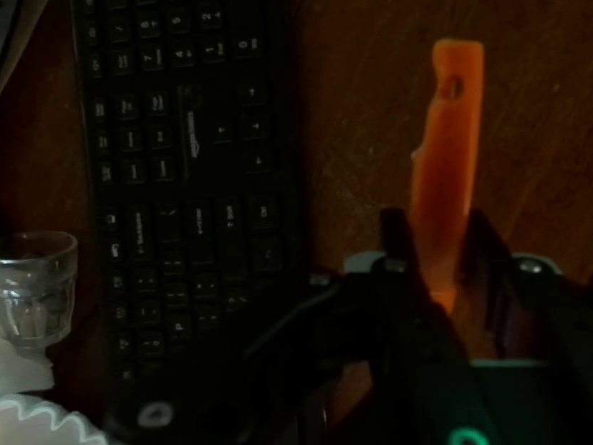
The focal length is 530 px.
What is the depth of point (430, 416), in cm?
7.3
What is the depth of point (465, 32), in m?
0.282
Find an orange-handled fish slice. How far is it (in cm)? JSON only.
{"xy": [446, 153], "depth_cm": 15.3}
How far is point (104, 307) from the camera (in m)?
0.325
